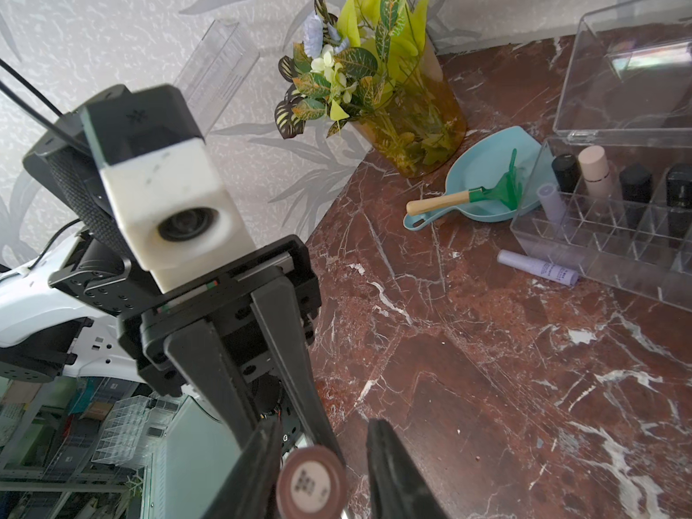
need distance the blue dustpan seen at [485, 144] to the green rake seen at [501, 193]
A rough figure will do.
0.10 meters.
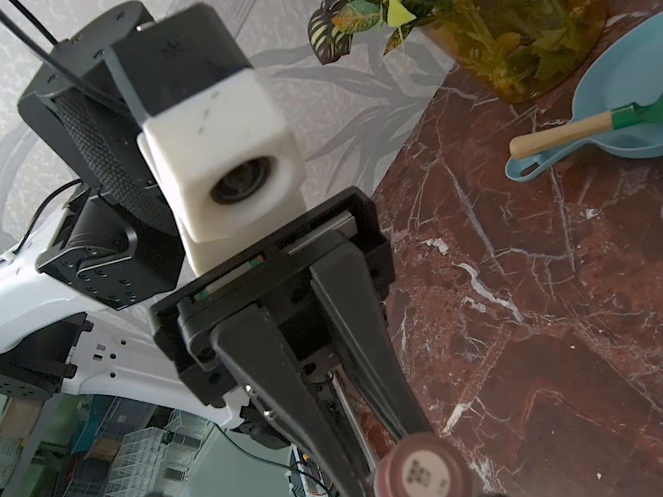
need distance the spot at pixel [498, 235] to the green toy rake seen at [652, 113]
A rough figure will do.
0.17 meters.
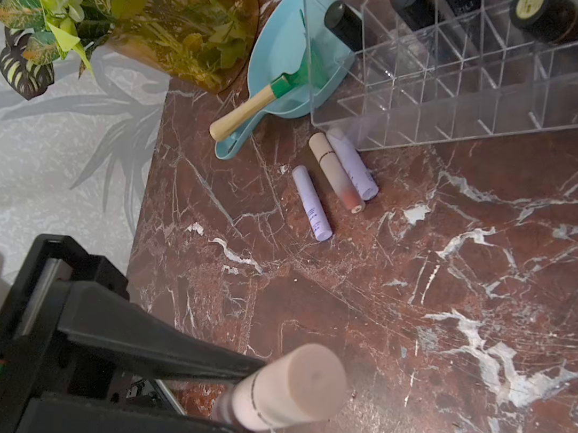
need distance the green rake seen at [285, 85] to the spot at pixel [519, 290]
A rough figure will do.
0.29 meters.
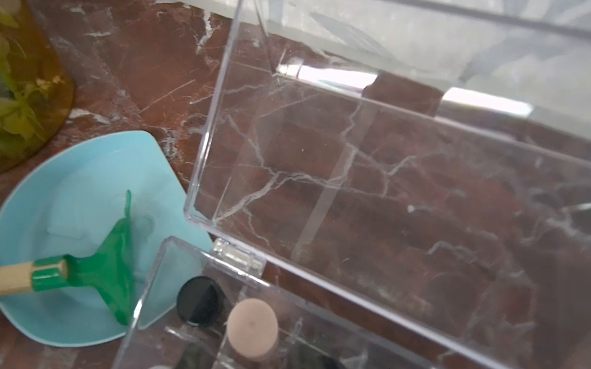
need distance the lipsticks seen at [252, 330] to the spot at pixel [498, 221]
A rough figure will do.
0.20 meters.
